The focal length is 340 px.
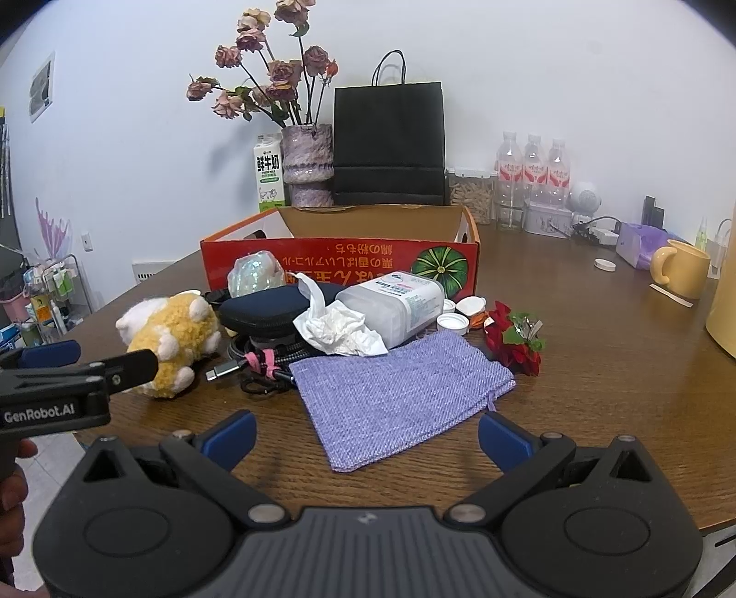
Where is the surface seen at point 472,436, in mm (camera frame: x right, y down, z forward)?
(65, 67, 204)

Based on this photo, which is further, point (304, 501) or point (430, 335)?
point (430, 335)

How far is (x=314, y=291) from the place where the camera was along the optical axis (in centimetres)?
26.6

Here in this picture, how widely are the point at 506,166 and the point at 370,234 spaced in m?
0.399

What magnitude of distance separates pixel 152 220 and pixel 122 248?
28.1cm

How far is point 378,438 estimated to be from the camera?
7.91 inches

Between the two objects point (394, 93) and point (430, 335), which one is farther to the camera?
point (394, 93)

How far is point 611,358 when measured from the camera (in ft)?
0.865

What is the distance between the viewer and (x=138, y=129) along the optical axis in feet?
2.923

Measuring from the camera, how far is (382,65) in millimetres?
670

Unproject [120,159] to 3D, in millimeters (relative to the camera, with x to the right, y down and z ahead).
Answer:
(-992, -689, 967)

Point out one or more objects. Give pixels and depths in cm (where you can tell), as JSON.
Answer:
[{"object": "purple woven pouch", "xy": [390, 395], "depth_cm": 23.1}, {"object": "open red cardboard box", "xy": [341, 261], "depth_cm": 36.1}, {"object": "red artificial flower", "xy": [515, 338], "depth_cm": 23.6}, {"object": "yellow mug", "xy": [681, 269]}]

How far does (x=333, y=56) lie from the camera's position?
0.679 meters

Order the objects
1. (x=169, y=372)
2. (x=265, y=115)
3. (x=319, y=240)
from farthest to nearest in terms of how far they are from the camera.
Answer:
(x=265, y=115)
(x=319, y=240)
(x=169, y=372)

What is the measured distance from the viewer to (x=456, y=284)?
34.6cm

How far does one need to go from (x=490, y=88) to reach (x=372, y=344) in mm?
762

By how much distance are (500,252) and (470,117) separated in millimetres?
420

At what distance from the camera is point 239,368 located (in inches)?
9.63
